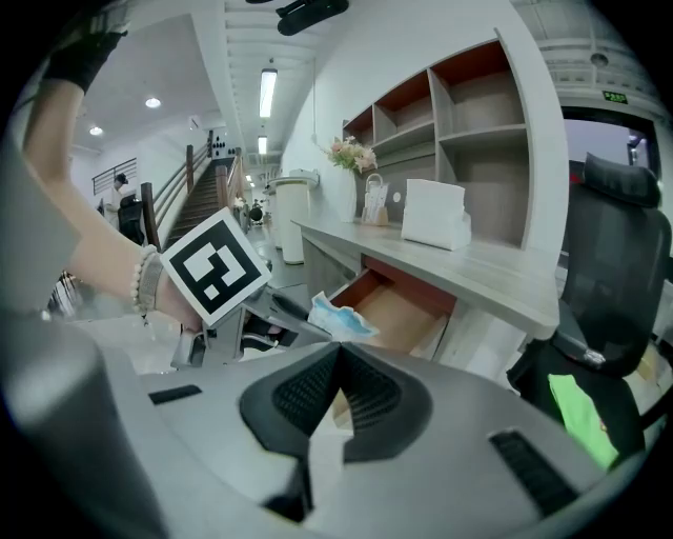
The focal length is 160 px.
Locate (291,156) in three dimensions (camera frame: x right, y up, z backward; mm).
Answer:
(-971, 2171, -2729)

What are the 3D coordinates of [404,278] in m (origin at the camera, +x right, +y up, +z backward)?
(0.098, -0.020, -0.233)

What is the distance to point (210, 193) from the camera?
323.9 cm

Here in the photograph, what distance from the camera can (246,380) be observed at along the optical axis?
0.050m

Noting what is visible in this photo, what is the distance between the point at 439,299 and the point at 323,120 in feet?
6.234

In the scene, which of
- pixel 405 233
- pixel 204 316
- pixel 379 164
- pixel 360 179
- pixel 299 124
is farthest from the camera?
pixel 299 124

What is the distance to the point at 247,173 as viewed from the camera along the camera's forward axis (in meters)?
4.123

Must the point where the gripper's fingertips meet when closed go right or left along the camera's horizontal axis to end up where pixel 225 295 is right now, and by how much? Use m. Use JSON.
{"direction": "left", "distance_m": 0.078}

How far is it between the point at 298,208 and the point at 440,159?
1.189m

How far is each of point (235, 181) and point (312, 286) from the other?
366.6 cm

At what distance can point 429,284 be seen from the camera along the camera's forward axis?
19.1cm

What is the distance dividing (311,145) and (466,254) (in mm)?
2116

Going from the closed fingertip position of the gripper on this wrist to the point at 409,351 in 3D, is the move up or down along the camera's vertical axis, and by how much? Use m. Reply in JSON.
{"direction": "down", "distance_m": 0.077}

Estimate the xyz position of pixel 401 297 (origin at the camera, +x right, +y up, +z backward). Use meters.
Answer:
(0.122, -0.064, -0.305)

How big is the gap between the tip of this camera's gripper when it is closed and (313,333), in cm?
6.7

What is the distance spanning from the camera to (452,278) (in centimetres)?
12.2

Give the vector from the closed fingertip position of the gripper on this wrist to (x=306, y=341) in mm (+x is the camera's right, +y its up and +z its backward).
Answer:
(-30, -30, -56)

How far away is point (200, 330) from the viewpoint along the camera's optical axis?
0.379 feet

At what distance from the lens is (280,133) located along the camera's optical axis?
3.253m

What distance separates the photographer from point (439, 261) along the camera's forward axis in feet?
0.540

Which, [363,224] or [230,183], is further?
[230,183]

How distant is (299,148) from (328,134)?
124.1 centimetres

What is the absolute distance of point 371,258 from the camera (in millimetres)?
303

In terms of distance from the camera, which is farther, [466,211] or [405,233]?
[466,211]

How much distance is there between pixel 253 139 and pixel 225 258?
5.296m

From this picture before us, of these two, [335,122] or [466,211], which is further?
[335,122]

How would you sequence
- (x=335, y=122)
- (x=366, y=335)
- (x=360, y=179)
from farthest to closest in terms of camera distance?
(x=335, y=122) → (x=360, y=179) → (x=366, y=335)
